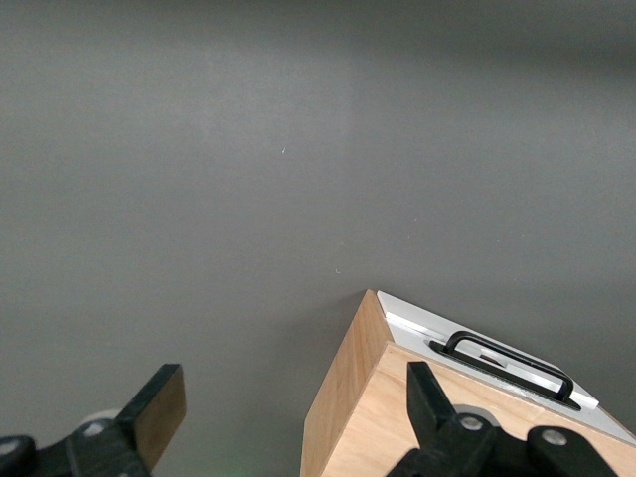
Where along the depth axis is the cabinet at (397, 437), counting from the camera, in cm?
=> Estimated at 43.2 centimetres.
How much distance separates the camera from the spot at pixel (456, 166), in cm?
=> 58.7 centimetres, roughly.
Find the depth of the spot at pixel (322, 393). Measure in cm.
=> Roughly 61.4 centimetres from the viewpoint.
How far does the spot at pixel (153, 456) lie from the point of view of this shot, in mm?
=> 125 millimetres, roughly.
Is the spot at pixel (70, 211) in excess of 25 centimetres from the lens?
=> Yes.
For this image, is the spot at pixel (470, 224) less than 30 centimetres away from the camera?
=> No.
